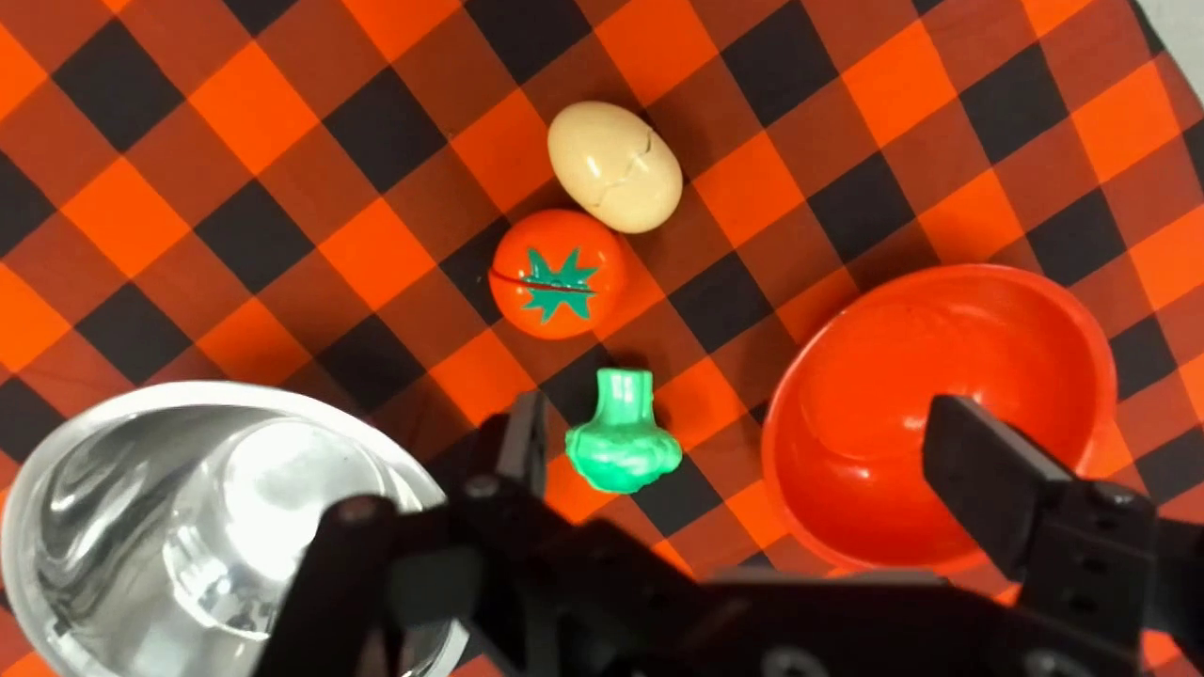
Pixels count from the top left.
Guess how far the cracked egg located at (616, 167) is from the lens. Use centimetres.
Depth: 28.3 centimetres.
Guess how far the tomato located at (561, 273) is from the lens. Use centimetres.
Depth: 28.9 centimetres.
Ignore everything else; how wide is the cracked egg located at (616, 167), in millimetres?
Best guess: 43 millimetres.
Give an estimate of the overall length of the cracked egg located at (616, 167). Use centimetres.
6.4 centimetres or so.
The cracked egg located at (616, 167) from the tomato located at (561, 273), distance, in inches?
I get 1.9 inches.
